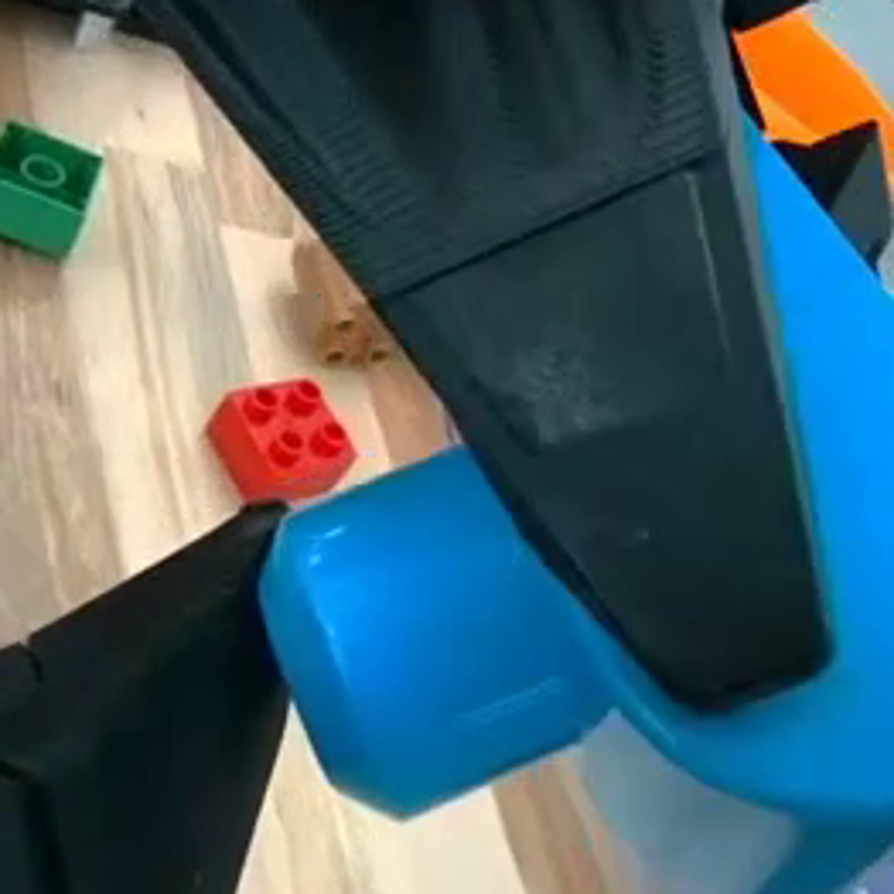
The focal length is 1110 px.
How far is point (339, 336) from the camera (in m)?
0.388
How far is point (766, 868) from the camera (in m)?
0.082
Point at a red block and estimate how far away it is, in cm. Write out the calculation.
Location: (278, 435)
Edge pixels: (226, 470), (331, 413)
Size in the image = sqrt((331 - 226)**2 + (470 - 413)**2) = 119 px
Actual size ~ 3.6 cm
Depth = focal length * actual size / size in the image = 1110 * 3.6 / 119 = 33.6 cm
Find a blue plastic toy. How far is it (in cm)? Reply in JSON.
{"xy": [452, 667], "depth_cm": 8.0}
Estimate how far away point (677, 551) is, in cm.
7.3
